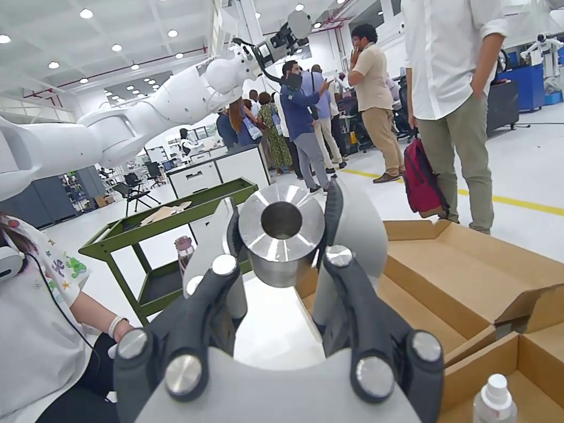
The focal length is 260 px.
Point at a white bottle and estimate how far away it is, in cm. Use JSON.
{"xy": [495, 413], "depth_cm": 21.1}
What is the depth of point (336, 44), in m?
6.720
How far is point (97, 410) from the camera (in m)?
0.566
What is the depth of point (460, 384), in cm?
30.4
